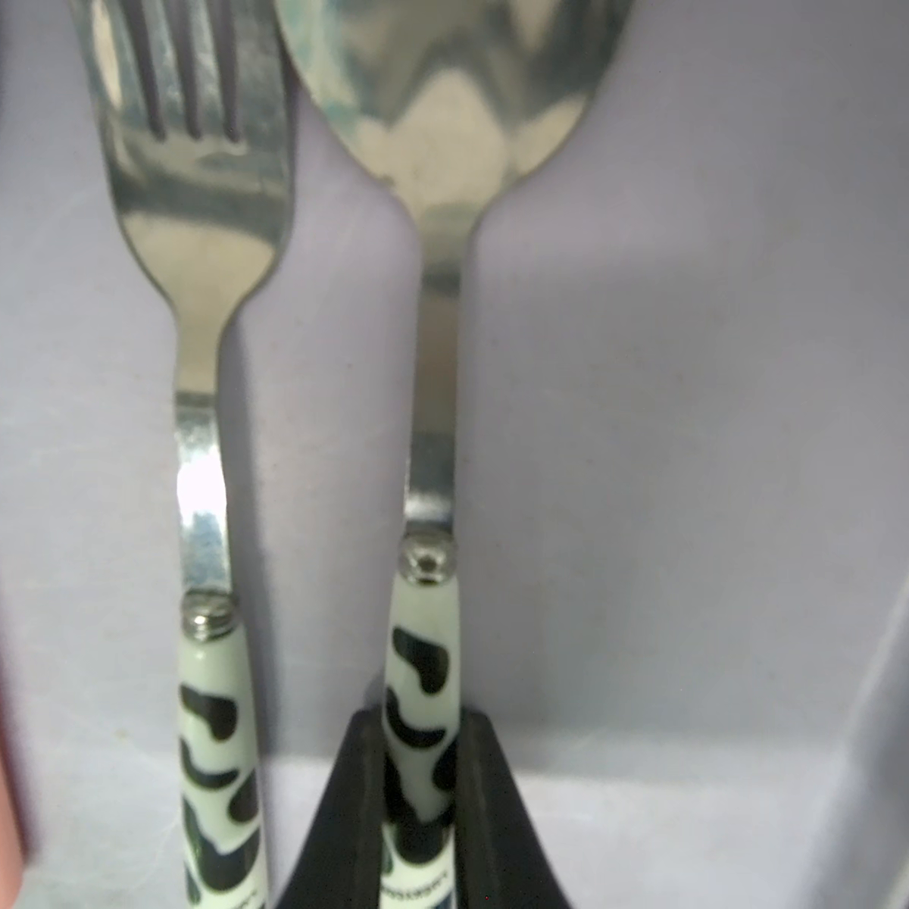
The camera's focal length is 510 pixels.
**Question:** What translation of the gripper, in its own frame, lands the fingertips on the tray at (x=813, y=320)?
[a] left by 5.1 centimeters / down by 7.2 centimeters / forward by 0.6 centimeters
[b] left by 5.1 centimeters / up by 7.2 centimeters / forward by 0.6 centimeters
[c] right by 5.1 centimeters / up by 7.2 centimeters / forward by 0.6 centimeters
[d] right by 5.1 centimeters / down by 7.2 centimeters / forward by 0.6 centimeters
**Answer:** c

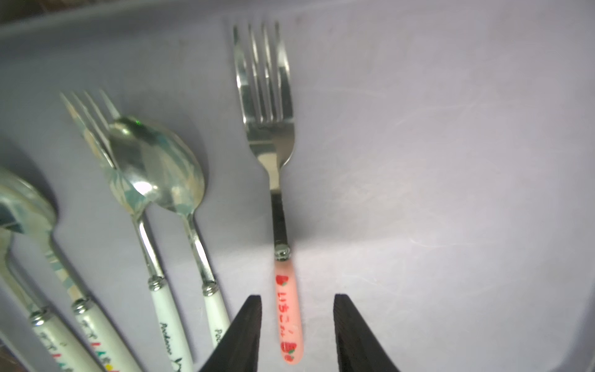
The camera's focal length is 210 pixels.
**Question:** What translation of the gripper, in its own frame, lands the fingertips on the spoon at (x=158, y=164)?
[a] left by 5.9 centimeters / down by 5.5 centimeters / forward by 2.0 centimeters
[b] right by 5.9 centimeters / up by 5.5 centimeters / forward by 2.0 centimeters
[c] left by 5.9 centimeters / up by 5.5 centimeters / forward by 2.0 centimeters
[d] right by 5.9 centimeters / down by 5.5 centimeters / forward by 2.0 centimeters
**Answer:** c

